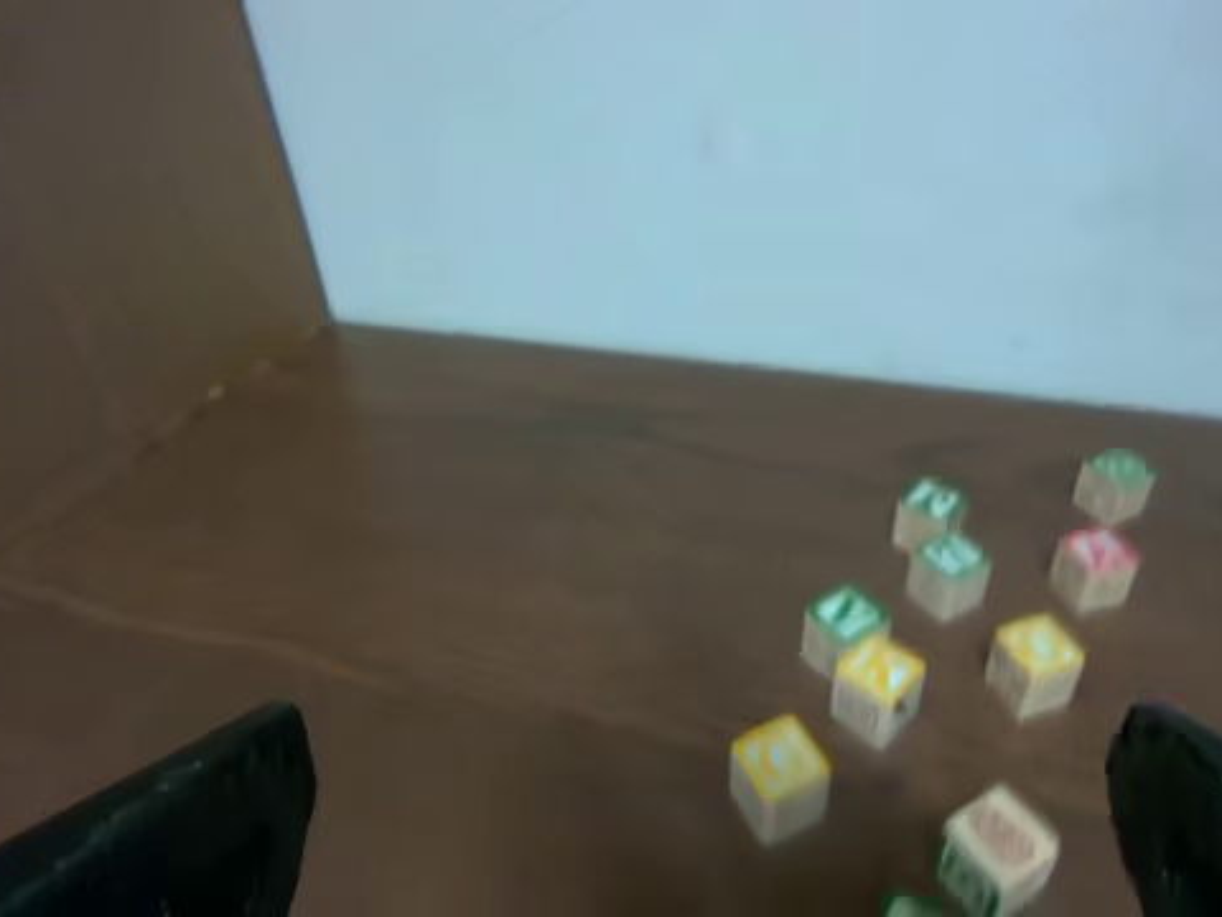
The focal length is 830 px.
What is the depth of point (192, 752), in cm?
8.1
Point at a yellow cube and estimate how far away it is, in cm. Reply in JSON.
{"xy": [1034, 671], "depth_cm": 36.0}
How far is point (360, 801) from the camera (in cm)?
34.6
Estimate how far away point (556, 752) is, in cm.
36.5
